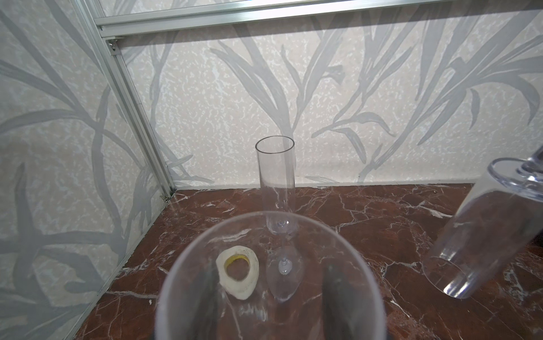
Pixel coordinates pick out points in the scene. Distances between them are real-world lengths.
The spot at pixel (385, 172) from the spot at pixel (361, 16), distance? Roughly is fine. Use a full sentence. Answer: The segment joining the spot at pixel (385, 172) and the spot at pixel (361, 16) has a length of 37 cm.
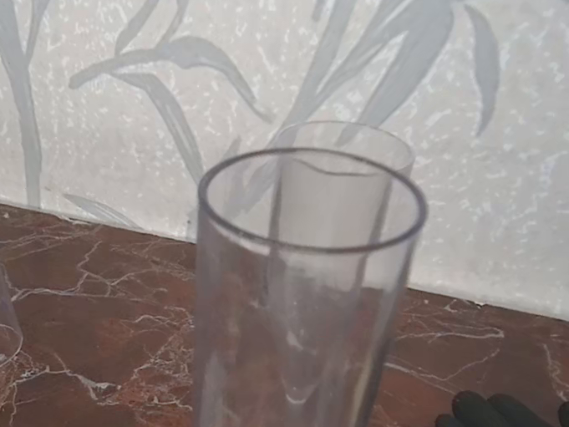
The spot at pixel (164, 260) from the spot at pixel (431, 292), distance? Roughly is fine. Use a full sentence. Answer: The segment joining the spot at pixel (164, 260) and the spot at pixel (431, 292) has a length of 26 cm.
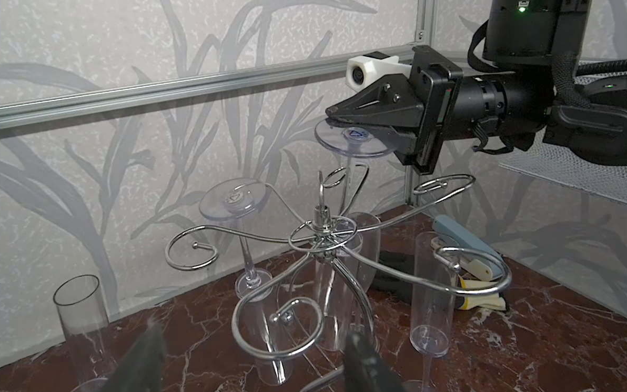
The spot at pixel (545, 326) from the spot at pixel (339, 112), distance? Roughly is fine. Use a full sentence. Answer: The segment joining the spot at pixel (545, 326) and the spot at pixel (339, 112) has a length of 56 cm.
